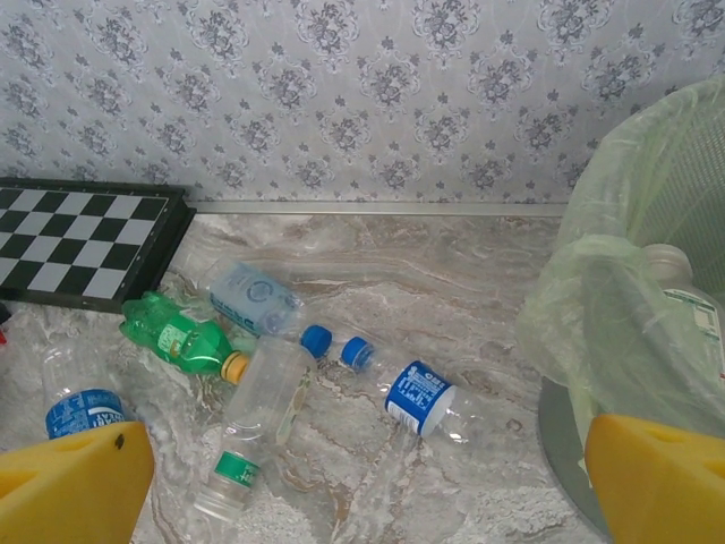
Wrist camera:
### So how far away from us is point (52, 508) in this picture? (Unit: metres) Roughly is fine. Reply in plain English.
The z-distance from the camera to point (52, 508) is 0.07 m.

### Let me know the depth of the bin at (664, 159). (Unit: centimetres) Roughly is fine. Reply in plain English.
From where the picture was taken, the bin at (664, 159) is about 26 cm away.

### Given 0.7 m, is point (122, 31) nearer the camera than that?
Yes.

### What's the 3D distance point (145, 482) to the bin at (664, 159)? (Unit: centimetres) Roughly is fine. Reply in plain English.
The Euclidean distance from point (145, 482) to the bin at (664, 159) measures 30 cm.

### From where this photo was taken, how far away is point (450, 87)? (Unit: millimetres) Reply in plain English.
Point (450, 87) sits 475 mm from the camera.

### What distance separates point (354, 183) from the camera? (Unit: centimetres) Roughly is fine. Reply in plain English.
From where the picture was taken, point (354, 183) is about 61 cm away.

